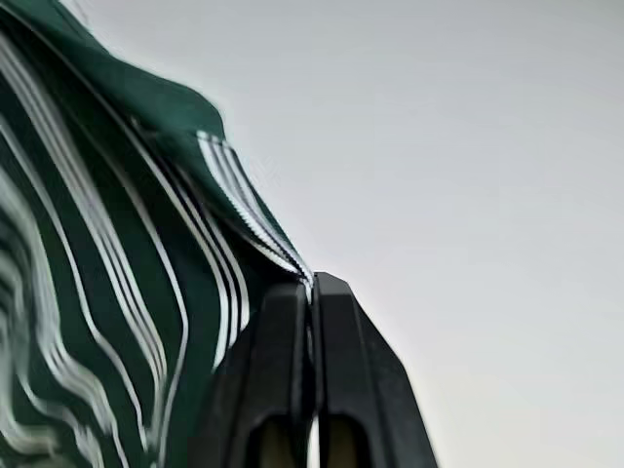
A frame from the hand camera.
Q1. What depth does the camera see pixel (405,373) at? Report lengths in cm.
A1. 6 cm or so.

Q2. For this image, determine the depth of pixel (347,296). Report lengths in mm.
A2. Pixel (347,296) sits about 76 mm away.

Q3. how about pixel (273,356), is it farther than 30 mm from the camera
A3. Yes

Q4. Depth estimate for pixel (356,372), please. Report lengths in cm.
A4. The camera is 6 cm from pixel (356,372).

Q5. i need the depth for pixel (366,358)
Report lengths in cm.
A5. Looks like 6 cm.

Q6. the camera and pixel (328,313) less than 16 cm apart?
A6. Yes

